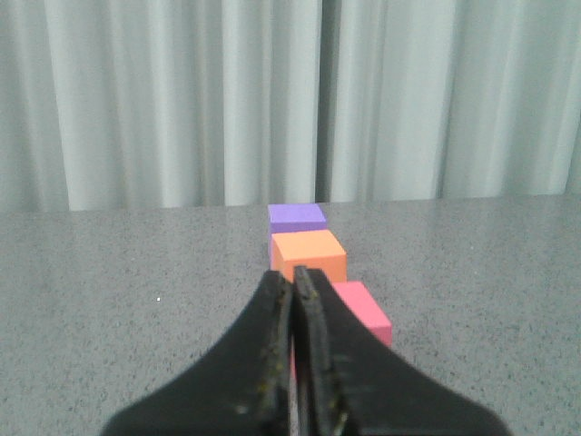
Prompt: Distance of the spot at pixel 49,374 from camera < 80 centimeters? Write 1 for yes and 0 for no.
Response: 1

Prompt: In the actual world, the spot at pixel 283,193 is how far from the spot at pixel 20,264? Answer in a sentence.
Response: The straight-line distance between the spot at pixel 283,193 and the spot at pixel 20,264 is 38.8 centimeters.

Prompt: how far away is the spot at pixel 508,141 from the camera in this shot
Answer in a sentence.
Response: The distance between the lens and the spot at pixel 508,141 is 75.8 centimeters.

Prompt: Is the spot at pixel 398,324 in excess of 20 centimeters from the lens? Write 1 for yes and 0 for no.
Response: 1

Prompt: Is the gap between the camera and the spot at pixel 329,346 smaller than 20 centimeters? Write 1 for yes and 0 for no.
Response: 1

